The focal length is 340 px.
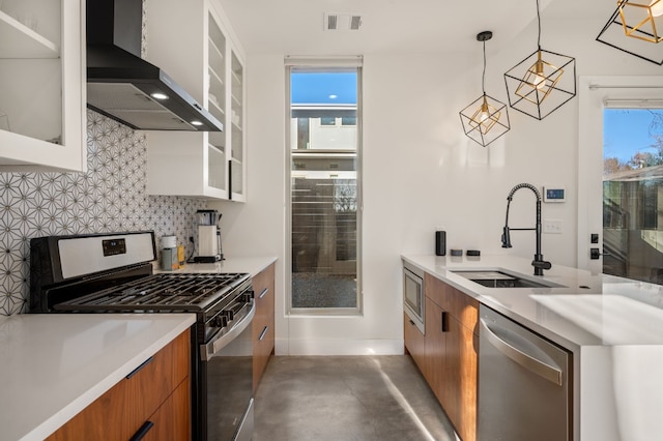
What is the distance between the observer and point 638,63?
293 cm

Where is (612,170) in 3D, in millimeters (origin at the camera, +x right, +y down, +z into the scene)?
(2448, -437, 2918)

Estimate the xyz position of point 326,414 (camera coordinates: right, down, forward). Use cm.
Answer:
(-3, 120, 208)

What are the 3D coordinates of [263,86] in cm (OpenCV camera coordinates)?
(-61, -120, 300)

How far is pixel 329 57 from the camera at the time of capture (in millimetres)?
3012

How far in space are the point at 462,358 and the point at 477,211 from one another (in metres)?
1.67

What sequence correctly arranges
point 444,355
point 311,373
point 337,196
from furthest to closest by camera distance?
point 337,196 → point 311,373 → point 444,355

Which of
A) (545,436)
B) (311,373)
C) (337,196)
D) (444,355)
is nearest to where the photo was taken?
(545,436)

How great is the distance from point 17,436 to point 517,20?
319 centimetres

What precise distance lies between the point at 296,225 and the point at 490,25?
223 cm

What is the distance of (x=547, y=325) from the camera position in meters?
1.01

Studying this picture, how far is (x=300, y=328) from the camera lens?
118 inches

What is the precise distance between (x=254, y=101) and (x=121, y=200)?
157cm

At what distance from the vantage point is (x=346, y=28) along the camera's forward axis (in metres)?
2.56

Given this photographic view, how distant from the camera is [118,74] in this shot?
1256 mm

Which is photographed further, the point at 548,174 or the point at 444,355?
the point at 548,174

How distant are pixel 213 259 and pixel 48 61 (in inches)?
69.0

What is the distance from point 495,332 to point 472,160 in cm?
205

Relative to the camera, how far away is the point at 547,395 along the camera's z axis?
1002 mm

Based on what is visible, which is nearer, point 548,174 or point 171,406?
point 171,406

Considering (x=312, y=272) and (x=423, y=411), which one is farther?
(x=312, y=272)

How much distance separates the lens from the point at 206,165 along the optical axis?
2098mm

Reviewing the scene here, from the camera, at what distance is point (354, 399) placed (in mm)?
2248
